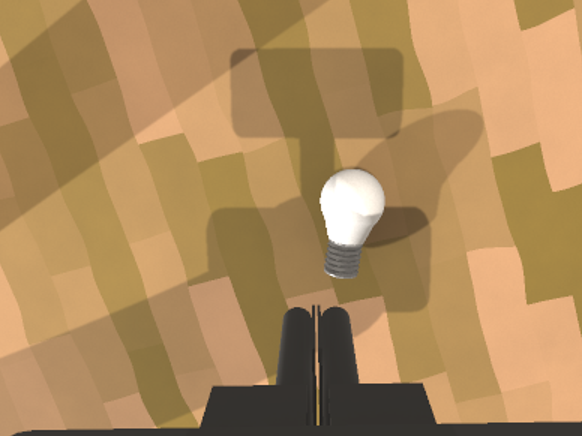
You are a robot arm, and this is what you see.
Operator: I want to know how far the bulb at pixel <350, 218> is from the camera. Tell me briefly.
Robot: 28.6 centimeters, roughly.
Operator: the depth at pixel <24, 171>? Answer in a sentence.
Robot: The depth is 32.6 centimeters.
Operator: Is pixel <98, 223> out past 60 centimeters from the camera? Return a boolean.
Robot: False
Operator: Work out how far pixel <228, 72> is from the camera's viewpoint. Answer in a sentence.
Robot: I'd estimate 30.4 centimeters.
Operator: Is the gap between the camera and pixel <291, 143> smaller than 10 centimeters? Return a boolean.
Robot: False
